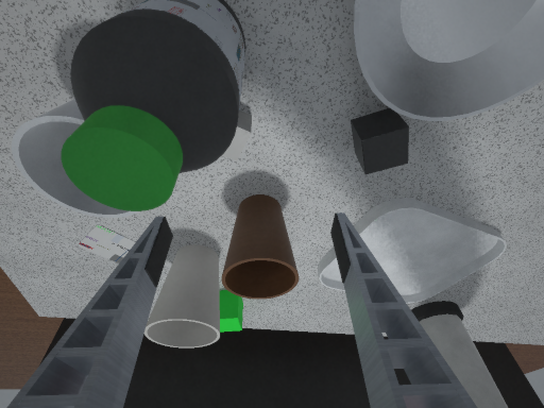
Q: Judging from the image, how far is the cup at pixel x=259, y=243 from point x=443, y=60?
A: Approximately 0.188 metres.
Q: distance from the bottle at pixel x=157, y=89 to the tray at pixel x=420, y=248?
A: Approximately 0.354 metres.
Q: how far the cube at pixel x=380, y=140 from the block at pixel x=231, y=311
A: Approximately 0.300 metres.
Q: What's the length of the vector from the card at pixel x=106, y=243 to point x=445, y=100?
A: Approximately 0.363 metres.
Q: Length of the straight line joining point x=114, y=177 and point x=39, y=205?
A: Approximately 0.271 metres.
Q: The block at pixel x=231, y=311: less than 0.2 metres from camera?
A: No.
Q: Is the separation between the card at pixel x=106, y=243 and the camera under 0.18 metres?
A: No.
